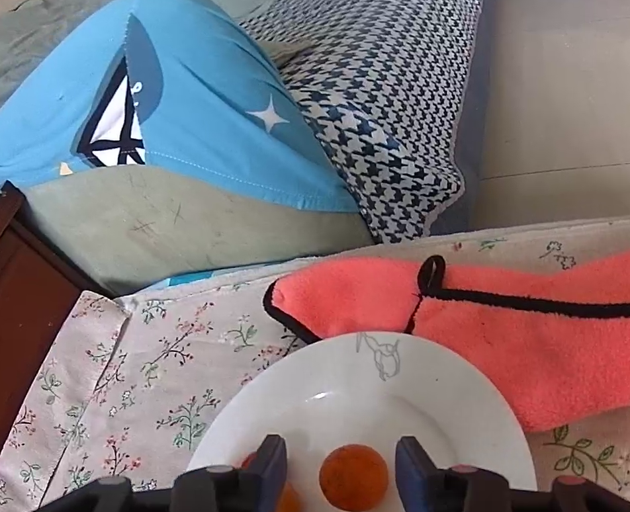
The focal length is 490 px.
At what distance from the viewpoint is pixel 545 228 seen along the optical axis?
275 millimetres

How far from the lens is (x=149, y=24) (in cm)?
27.5

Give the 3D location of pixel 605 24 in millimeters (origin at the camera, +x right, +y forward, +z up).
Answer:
(699, 973, 609)

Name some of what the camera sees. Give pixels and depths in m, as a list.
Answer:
- coral-pink towel (608, 344): 0.164 m
- plate (376, 390): 0.243 m

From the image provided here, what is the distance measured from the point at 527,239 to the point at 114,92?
0.283 m

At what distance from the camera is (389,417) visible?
231 millimetres

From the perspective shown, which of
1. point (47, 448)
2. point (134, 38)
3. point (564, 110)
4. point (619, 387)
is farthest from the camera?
point (564, 110)

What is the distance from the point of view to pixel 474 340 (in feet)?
0.727

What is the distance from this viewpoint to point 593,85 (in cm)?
84.4

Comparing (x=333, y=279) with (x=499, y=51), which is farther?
(x=499, y=51)

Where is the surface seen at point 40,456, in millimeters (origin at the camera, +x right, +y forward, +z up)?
(-255, 373, -173)

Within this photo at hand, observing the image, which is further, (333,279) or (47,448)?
(47,448)

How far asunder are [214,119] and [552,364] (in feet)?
0.806

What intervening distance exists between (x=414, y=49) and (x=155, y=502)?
61.6cm

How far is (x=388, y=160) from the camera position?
1.430ft

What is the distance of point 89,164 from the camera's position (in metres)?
0.365

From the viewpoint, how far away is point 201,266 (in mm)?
448

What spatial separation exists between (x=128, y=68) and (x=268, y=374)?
0.217 metres
